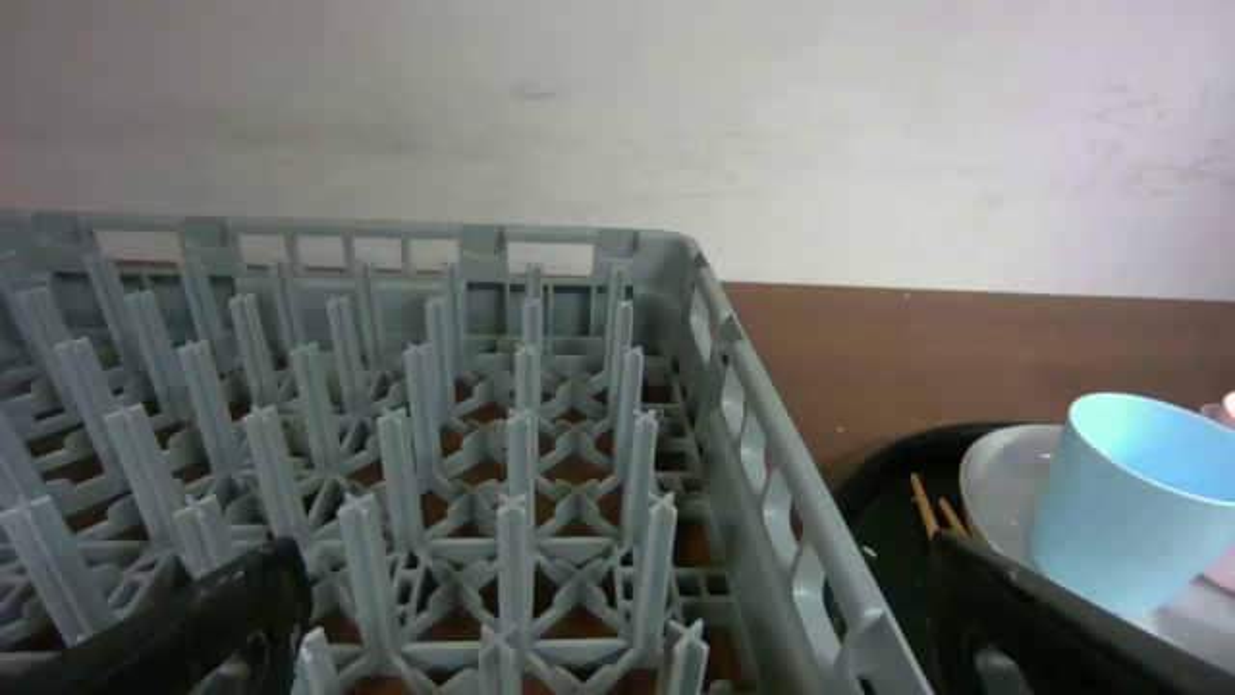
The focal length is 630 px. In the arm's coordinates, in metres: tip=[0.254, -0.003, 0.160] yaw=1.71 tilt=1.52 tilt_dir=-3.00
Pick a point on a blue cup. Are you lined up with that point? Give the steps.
Blue cup: at (1131, 504)
Where the gripper would land if lowered vertically: below the picture
Offset right in the picture ~ 0.222 m
Offset up in the picture ~ 0.129 m
Picture right, in the arm's axes = (cos(yaw), sin(yaw)) = (cos(1.71), sin(1.71)) = (-0.139, 0.990)
Picture up, in the arm's axes = (-sin(yaw), cos(yaw)) = (-0.990, -0.139)
Move = offset right * picture right + offset up * picture up = 0.222 * (-0.139, 0.990) + 0.129 * (-0.990, -0.139) = (-0.159, 0.202) m
New position = tip + move = (0.254, -0.003) + (-0.159, 0.202) = (0.095, 0.199) m
Length of the move = sqrt((-0.159)**2 + 0.202**2) = 0.257 m
Lined up (within 0.02 m)? 0.257 >= 0.02, so no
